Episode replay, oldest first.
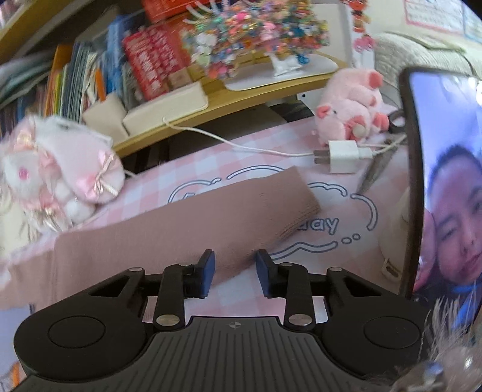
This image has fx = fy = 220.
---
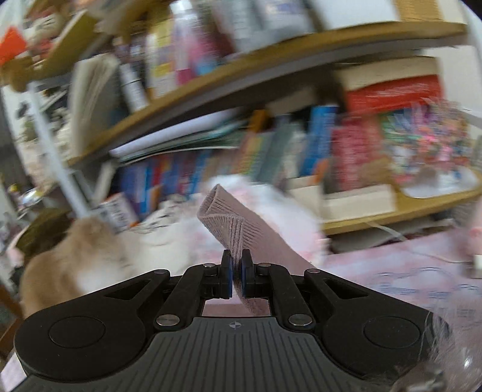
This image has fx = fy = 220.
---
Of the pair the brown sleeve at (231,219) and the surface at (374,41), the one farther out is the surface at (374,41).
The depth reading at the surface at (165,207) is 49 cm.
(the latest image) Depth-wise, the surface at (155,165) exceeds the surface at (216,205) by 31 cm.
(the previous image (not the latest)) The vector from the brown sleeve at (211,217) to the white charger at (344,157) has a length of 13 cm.
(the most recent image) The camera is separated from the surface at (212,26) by 28 cm.
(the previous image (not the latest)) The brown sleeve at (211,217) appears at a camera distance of 19 cm.
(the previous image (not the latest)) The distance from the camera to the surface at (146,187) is 27 cm.
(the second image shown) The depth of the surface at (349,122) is 32 cm.
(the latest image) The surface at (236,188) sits 31 cm from the camera.
